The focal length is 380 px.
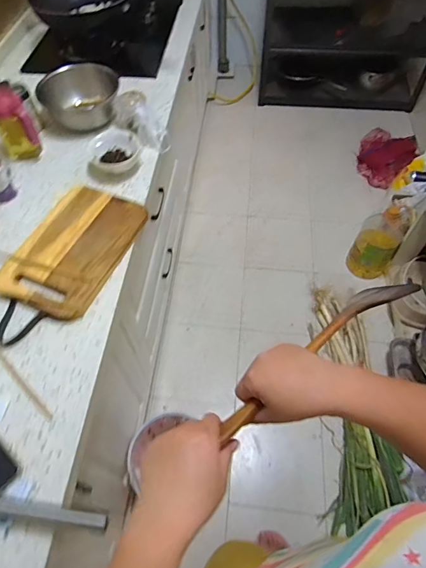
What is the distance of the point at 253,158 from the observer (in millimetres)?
2171

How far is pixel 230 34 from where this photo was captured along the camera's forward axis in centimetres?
247.2

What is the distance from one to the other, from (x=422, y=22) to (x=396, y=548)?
107.82 inches

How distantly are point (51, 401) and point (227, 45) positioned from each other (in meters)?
2.624

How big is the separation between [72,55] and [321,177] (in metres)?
1.445

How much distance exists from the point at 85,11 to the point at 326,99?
5.956ft

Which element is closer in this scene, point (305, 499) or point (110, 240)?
point (110, 240)

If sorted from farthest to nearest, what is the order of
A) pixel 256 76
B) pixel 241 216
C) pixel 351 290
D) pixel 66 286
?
pixel 256 76 → pixel 241 216 → pixel 351 290 → pixel 66 286

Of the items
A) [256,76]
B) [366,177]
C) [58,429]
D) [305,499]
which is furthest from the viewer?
[256,76]

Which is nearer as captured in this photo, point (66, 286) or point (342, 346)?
point (66, 286)

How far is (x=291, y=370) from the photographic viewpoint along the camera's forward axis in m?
0.393

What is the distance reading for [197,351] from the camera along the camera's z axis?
61.31 inches

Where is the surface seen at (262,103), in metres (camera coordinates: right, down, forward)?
(0.327, -1.210, 2.535)

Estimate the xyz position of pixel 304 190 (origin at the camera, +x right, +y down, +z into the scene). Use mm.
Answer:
(494, -510, 2089)

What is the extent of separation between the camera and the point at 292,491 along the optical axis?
4.237 feet

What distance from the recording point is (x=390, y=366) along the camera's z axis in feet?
4.768

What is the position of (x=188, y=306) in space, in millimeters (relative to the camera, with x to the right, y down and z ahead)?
(-101, 92, 1590)

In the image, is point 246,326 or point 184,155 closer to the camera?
point 246,326

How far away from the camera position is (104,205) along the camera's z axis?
2.774 ft

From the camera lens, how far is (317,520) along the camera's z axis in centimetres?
124.4

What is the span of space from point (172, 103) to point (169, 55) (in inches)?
12.90

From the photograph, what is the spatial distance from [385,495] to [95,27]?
68.83 inches

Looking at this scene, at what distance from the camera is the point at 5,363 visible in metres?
0.669
